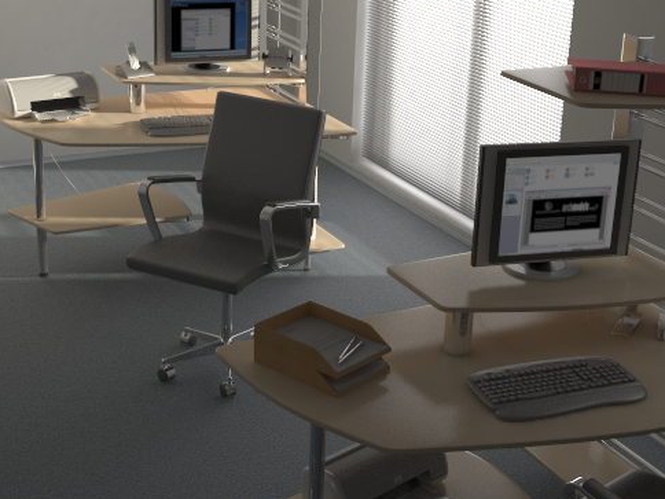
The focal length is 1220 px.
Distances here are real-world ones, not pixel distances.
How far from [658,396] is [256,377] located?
1.10 metres

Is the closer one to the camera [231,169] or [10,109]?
[231,169]

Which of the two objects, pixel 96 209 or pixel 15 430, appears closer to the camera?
pixel 15 430

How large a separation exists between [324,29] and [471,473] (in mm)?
4323

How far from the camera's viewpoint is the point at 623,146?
141 inches

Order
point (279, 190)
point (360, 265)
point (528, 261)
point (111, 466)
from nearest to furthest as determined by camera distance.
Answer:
point (528, 261) < point (111, 466) < point (279, 190) < point (360, 265)

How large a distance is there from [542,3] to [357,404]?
10.1 feet

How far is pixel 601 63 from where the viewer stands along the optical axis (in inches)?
141

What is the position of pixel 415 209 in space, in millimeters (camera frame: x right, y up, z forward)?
(467, 224, 6816)

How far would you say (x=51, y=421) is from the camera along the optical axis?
4.57 m

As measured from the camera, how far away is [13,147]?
732 cm

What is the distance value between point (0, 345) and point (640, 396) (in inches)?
113

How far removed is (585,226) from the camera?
3.65 m

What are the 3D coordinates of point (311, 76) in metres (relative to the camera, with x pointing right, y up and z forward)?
(-0.10, 0.84, 5.93)

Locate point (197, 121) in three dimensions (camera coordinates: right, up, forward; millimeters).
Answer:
(-614, 585, 5624)

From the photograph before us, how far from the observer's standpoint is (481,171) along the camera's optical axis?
3497mm

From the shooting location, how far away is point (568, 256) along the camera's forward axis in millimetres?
3663

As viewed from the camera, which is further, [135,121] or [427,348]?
[135,121]

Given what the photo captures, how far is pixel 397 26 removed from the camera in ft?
22.6

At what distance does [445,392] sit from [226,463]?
1.28 meters

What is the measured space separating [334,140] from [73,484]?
12.6 feet

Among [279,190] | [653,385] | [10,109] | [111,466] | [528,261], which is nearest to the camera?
[653,385]

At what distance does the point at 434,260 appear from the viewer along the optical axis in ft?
12.4
